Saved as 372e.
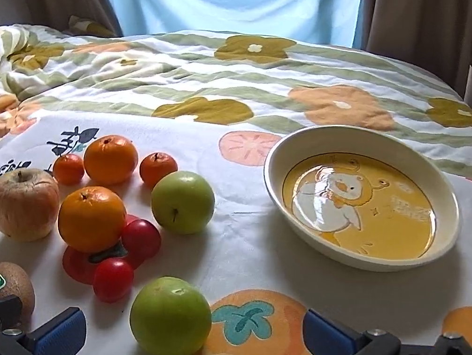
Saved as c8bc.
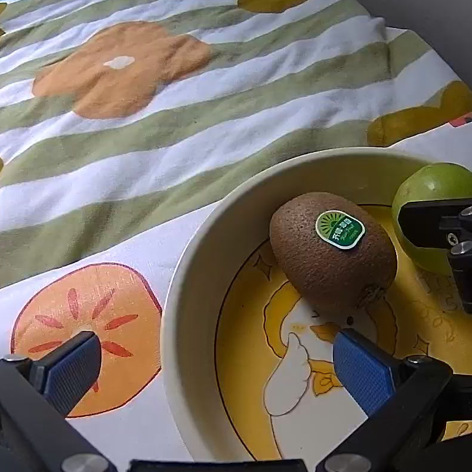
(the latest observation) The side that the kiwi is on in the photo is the right.
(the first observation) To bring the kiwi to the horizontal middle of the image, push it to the right.
